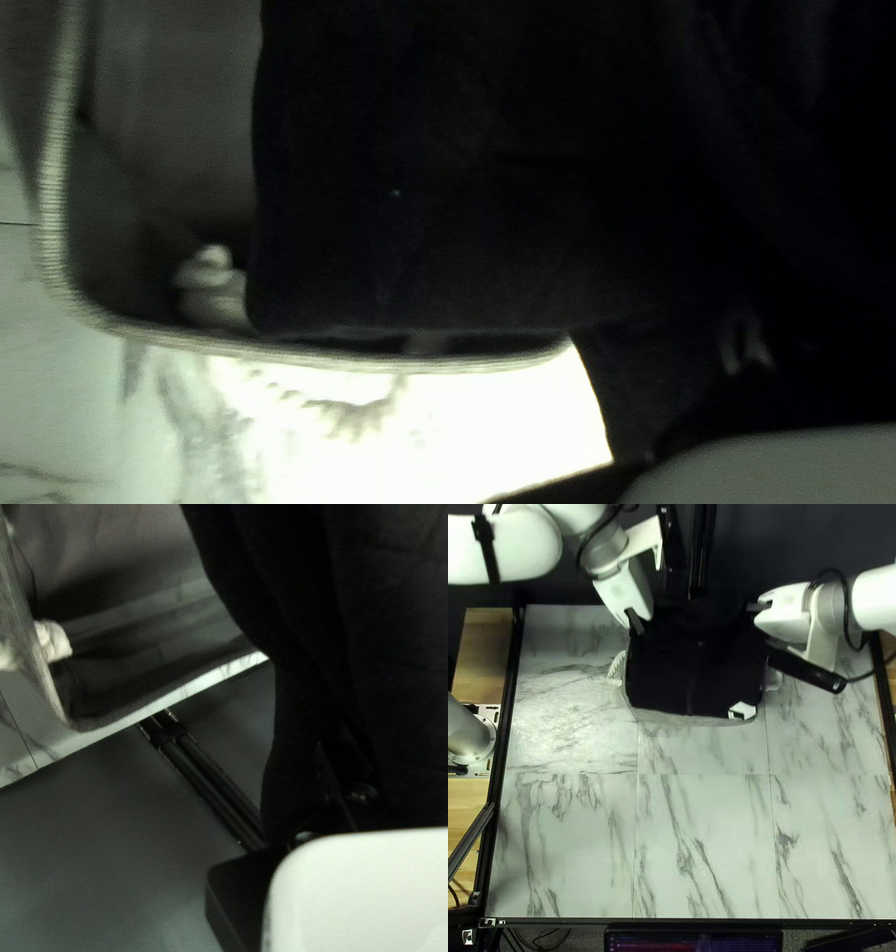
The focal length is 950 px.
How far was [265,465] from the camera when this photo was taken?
17.94 inches

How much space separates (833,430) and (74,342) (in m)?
0.400

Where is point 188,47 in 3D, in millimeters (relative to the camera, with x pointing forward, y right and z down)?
(386, -105, -83)

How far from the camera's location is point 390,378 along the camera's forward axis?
1.526 ft

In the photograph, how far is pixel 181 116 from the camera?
1.281ft

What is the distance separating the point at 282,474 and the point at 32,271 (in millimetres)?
147

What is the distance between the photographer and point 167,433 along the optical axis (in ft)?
1.449

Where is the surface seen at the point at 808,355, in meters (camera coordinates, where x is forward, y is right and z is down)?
(0.108, 0.042, 0.012)

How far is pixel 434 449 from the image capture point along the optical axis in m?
0.476

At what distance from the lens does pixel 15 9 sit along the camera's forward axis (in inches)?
15.68

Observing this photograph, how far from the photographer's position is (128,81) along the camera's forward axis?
382 millimetres

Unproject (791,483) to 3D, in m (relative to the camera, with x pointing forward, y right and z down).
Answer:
(0.073, 0.026, 0.018)

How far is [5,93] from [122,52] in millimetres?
63

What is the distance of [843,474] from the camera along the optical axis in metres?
0.073

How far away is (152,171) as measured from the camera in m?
0.392
